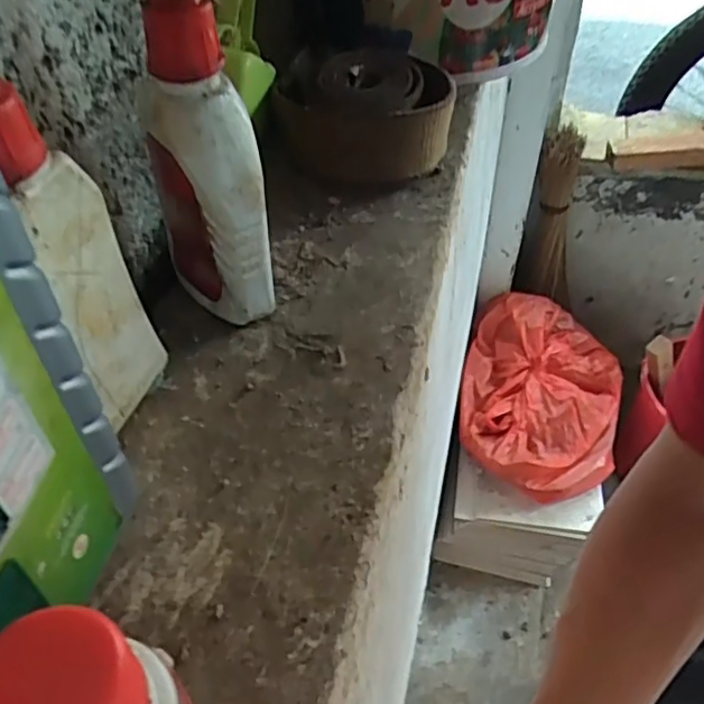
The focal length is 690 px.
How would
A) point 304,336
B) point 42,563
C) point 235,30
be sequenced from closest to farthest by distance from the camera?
point 42,563 → point 304,336 → point 235,30

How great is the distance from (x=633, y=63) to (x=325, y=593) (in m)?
2.706

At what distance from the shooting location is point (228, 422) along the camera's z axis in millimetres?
275

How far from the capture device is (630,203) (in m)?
1.240

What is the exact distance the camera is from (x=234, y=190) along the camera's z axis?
259 mm

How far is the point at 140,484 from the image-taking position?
0.255m

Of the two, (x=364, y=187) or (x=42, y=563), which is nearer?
(x=42, y=563)

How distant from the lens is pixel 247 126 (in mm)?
260

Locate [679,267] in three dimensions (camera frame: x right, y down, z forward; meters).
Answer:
(0.621, -0.160, 1.313)

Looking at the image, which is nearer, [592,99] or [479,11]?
[479,11]

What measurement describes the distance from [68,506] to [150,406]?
8.5 centimetres

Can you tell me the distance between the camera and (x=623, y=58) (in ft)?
8.067

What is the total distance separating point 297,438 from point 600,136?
115.5 cm

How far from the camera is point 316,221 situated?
1.215 ft

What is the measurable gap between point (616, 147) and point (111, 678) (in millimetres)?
1217

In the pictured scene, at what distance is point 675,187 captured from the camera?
1.202m

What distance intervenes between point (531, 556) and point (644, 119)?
2.681 feet

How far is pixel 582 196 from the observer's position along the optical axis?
48.83 inches

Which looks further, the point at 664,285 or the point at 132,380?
the point at 664,285

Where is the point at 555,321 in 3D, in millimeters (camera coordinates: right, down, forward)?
(354, -54, 1205)

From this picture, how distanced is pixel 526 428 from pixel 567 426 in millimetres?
71

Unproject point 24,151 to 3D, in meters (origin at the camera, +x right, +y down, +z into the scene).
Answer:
(-0.093, -0.057, 0.197)

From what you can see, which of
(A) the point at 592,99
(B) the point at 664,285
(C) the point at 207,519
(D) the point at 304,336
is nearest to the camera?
(C) the point at 207,519
